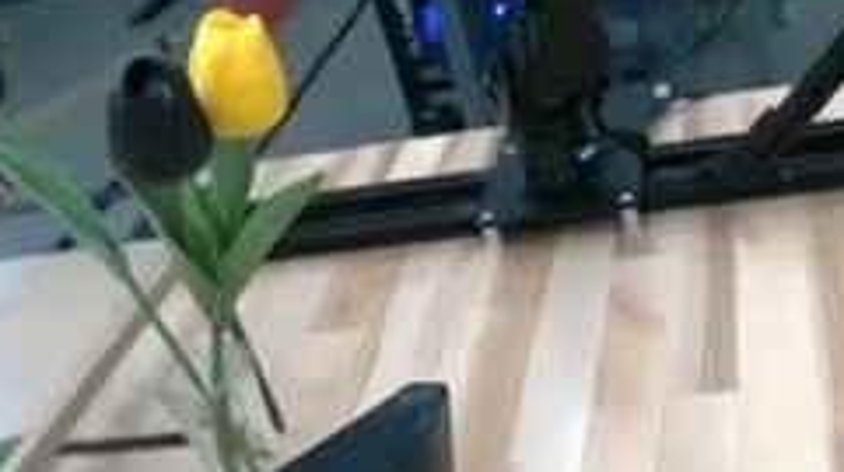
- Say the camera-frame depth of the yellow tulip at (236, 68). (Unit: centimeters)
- About 40 centimeters.
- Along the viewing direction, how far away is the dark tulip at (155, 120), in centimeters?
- It's roughly 37 centimeters from the lens.
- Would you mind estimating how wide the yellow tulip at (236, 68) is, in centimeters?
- Close to 3 centimeters.
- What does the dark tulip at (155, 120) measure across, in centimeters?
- I'd estimate 3 centimeters.
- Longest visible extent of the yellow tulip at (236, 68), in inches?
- 2 inches.
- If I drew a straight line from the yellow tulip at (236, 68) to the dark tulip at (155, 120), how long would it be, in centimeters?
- 4 centimeters
